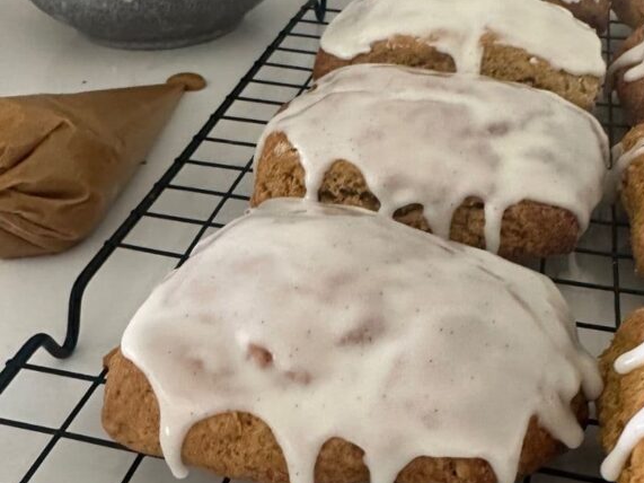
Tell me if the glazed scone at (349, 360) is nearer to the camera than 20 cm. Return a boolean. False
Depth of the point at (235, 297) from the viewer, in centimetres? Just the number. 38.0
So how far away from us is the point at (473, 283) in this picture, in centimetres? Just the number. 38.9
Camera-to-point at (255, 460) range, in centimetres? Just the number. 36.6
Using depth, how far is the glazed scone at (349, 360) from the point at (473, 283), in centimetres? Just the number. 4.8
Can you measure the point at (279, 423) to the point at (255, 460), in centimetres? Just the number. 1.3
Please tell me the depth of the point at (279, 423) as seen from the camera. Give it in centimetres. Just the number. 36.2
